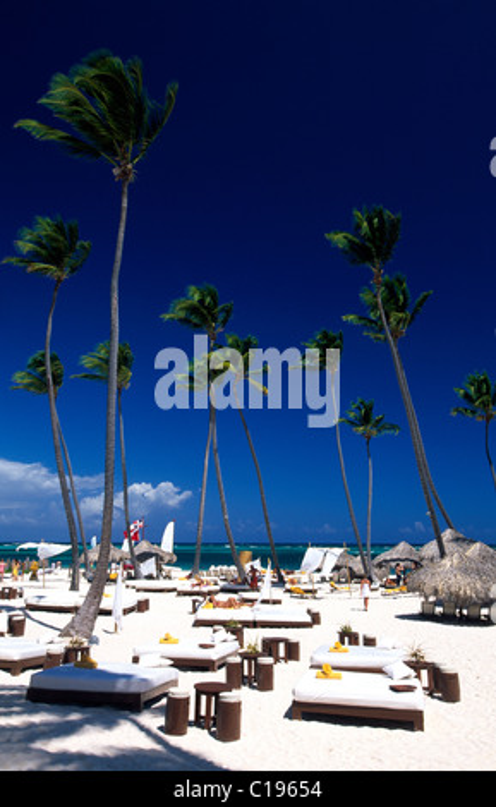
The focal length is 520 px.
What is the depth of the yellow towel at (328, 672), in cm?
711.7
